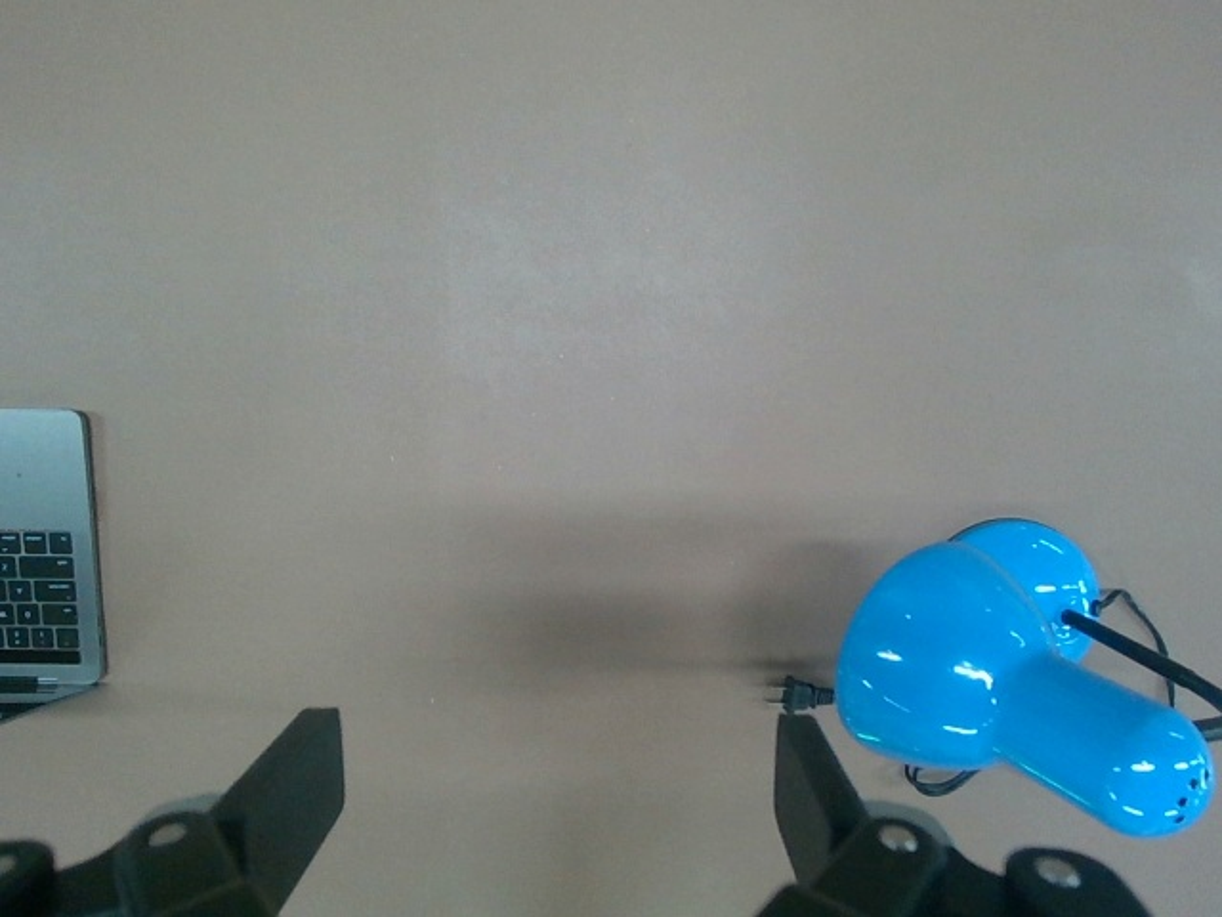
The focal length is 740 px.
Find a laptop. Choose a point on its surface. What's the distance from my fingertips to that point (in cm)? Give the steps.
Where the fingertips would meet: pixel (567, 730), depth ≈ 16.4 cm
Laptop: pixel (52, 639), depth ≈ 55.7 cm
Forward = object depth − fingertip depth = 55.7 − 16.4 = 39.3 cm
Right of the fingertips ≈ -41.8 cm
Down from the fingertips ≈ 7.5 cm
Straight-line distance = √(forward² + right² + down²) = √(39.3² + (-41.8)² + 7.5²) = 57.9 cm
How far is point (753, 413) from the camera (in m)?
0.549
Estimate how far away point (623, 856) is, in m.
0.589
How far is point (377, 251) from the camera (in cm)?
53.5
